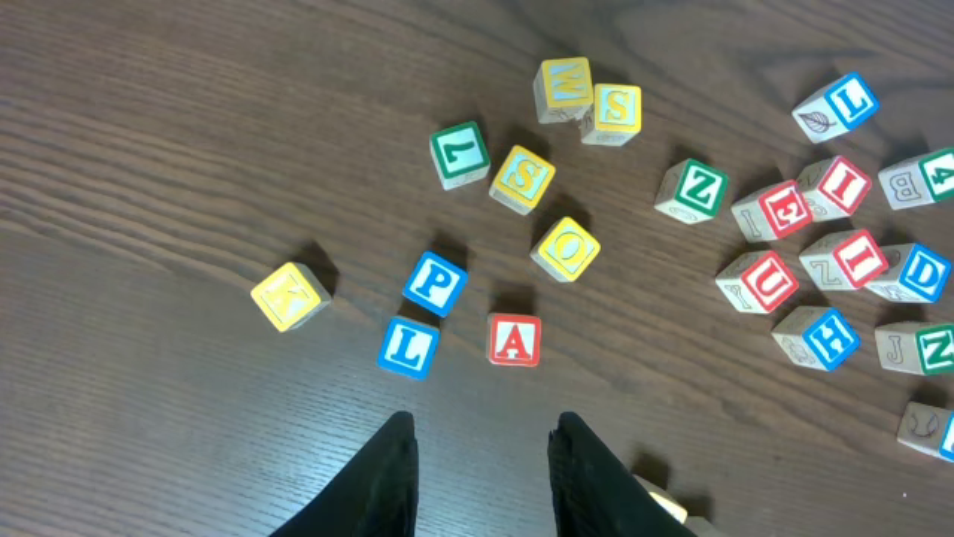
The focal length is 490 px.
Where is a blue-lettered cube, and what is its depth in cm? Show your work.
Pixel: (438, 278)
Edge pixels: (413, 271), (459, 296)
Apparent size = √((459 − 413)² + (296 − 271)²) = 52 px
True size ≈ 3.1 cm
Depth = focal length × true size / apparent size = 490 × 3.1 / 52 = 29.2 cm
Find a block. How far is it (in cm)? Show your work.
Pixel: (289, 296)
Edge pixels: (267, 315), (315, 277)
Apparent size = √((315 − 267)² + (315 − 277)²) = 61 px
True size ≈ 3.4 cm
Depth = focal length × true size / apparent size = 490 × 3.4 / 61 = 27.3 cm
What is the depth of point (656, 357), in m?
0.327
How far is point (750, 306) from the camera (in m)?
0.313
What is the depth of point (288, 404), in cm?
30.7
